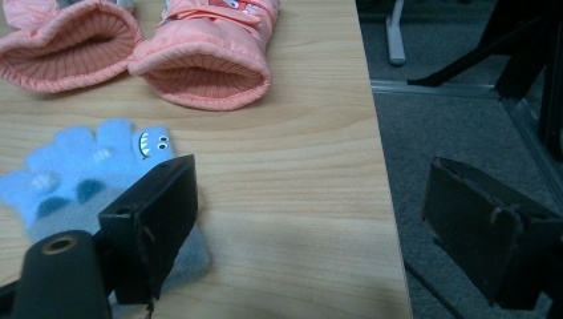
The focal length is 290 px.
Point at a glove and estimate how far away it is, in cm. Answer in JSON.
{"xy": [202, 64], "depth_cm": 17.7}
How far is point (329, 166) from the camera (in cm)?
15.7
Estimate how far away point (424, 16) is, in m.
1.741
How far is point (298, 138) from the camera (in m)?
0.173
